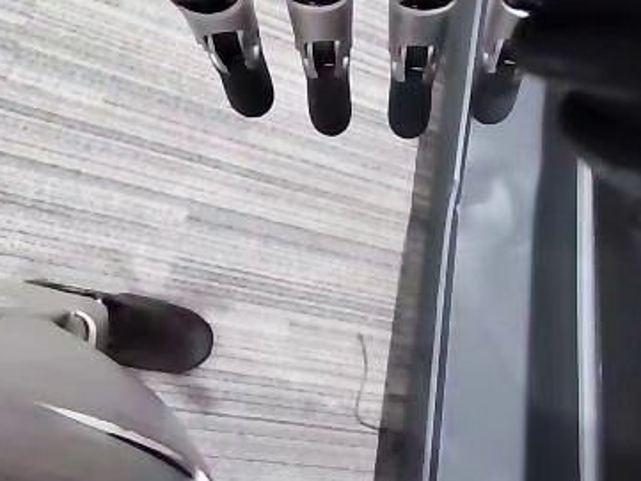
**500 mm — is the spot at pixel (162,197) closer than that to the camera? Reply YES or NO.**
NO

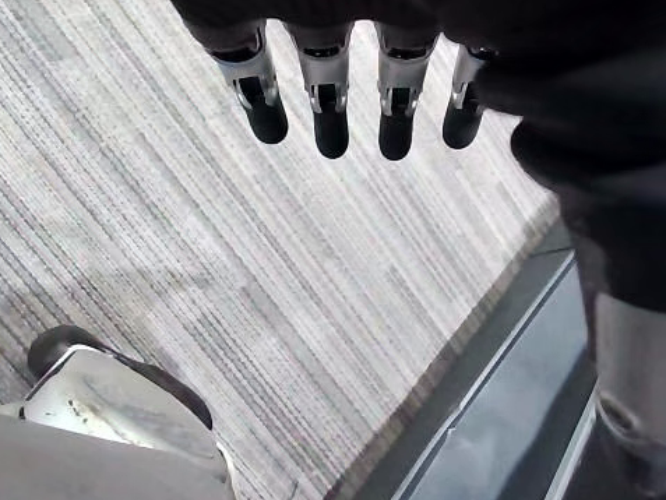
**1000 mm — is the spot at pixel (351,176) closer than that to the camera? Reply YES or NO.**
YES

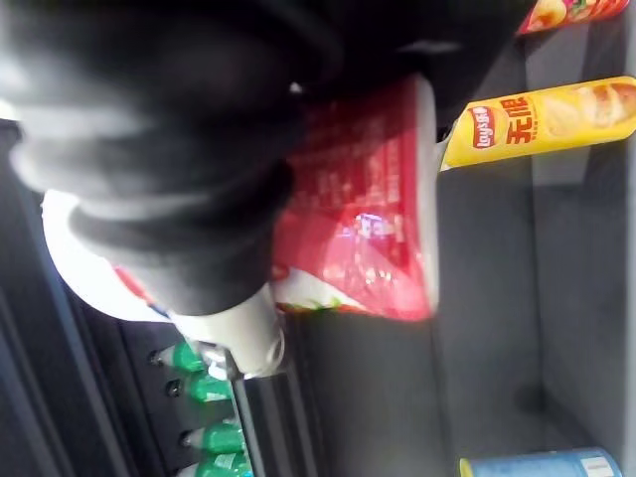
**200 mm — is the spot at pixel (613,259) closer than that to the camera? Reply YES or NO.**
NO

